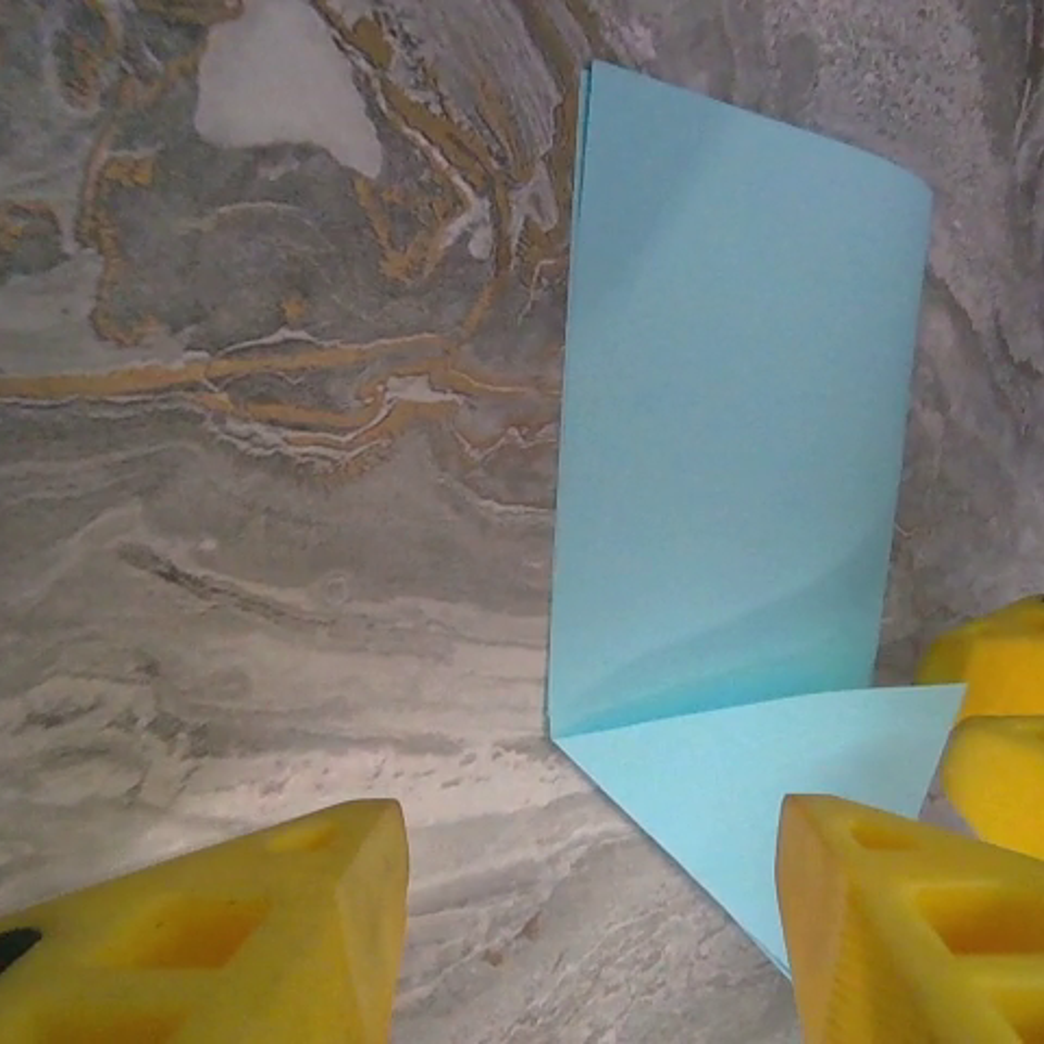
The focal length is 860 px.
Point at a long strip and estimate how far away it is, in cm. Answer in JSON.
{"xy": [727, 392], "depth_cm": 15.2}
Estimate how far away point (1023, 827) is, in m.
0.144
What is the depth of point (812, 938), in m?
0.081
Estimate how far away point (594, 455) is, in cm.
13.4
